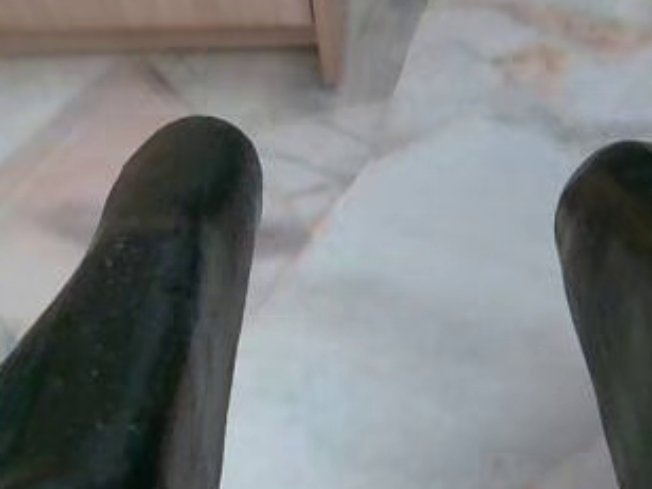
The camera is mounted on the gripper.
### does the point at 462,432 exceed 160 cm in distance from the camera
no

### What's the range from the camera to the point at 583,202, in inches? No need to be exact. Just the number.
4

